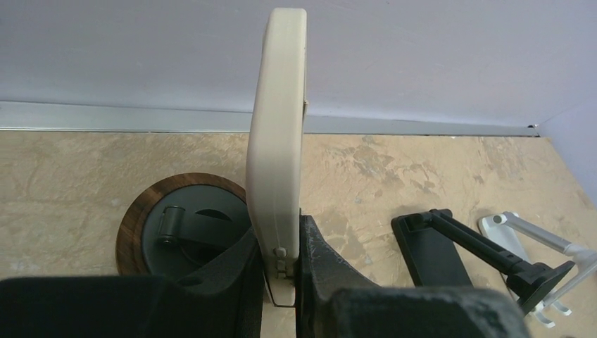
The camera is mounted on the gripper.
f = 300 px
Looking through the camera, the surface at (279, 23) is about 8.8 cm away.
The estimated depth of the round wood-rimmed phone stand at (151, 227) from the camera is 16.4 cm.
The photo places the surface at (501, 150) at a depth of 50.5 cm.
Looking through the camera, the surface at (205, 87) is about 23.5 cm away.
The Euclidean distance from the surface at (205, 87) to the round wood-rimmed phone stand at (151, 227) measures 11.9 cm.
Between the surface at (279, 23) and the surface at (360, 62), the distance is 19.2 cm.
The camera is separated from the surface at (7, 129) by 16.5 cm.
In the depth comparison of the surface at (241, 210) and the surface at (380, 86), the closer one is the surface at (241, 210).
